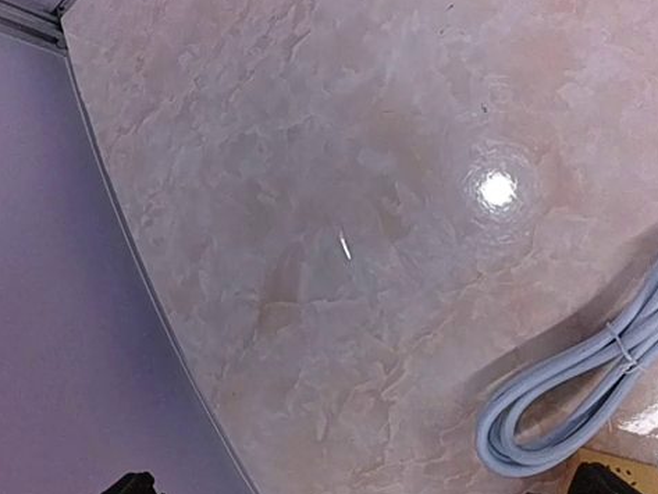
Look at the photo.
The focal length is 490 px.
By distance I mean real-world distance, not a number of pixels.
Straight-line distance, point 488,272 to point 472,98: 0.103 m.
Point 312,149 has a depth from the camera of 0.316 m.
Looking at point 362,164 and point 608,245, what sits nearer the lens is point 608,245.
As the crow flies, point 238,34 to point 121,205 is 0.169 m.
